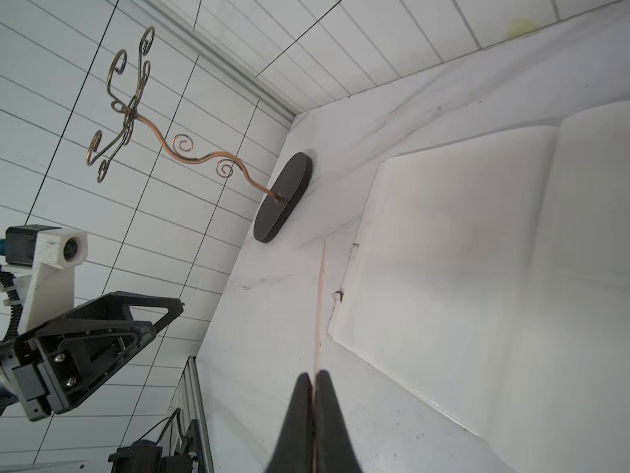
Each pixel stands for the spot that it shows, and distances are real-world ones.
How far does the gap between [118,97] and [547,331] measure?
2.644 feet

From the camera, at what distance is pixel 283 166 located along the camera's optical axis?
27.79 inches

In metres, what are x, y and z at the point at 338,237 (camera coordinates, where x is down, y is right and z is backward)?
(0.001, 0.036, -0.421)

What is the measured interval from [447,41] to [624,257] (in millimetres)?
311

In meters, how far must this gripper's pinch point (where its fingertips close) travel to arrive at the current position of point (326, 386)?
0.014

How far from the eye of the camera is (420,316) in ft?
0.860

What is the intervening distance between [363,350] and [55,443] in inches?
33.34

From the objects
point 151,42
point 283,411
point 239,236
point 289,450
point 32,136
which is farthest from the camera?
point 239,236

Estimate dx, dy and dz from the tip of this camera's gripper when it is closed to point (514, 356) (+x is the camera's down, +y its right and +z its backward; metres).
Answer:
(0.031, 0.146, -0.099)

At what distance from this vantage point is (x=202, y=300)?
2.497 ft

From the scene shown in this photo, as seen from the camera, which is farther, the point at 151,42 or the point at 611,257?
the point at 151,42

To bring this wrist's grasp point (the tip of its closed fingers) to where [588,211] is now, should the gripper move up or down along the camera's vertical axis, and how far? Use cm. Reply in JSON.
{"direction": "up", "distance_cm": 6.7}

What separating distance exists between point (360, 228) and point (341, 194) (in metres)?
0.091

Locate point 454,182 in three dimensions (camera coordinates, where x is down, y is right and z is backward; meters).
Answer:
(-0.054, 0.148, -0.284)

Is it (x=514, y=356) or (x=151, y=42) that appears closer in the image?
(x=514, y=356)

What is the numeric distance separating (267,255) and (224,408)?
11.58 inches

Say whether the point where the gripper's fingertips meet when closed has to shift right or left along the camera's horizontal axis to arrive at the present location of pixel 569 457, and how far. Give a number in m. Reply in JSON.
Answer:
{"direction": "right", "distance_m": 0.151}

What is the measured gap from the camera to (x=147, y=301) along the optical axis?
0.925 ft

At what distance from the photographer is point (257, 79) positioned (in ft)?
2.260

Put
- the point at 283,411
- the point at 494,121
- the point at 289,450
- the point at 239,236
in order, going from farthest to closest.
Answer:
the point at 239,236 > the point at 283,411 > the point at 494,121 > the point at 289,450

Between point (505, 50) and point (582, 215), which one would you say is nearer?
point (582, 215)

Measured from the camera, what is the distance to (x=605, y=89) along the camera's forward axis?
0.693 feet

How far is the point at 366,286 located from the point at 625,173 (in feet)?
0.767

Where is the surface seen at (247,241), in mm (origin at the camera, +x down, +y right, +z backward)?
(11, -185, -724)

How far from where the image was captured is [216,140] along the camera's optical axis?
0.707 meters

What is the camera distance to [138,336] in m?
0.234

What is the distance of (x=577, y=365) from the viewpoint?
6.63 inches
